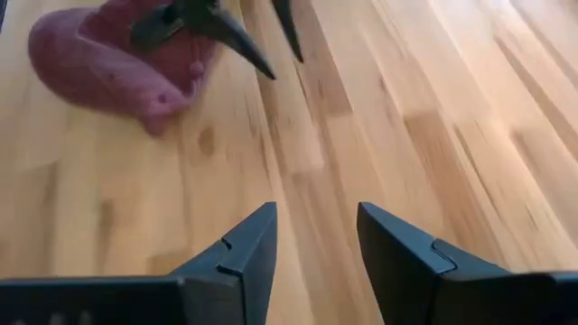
So how far is the surface at (249, 165) from the surface at (433, 200)? Measure in inches.
Answer:
6.5
What depth does the camera see the surface at (437, 212) at? Measure in inches.
Answer:
9.8
Looking at this photo, is the surface at (214, 102) farther from the camera than the surface at (433, 200)? Return a boolean.
Answer:
true
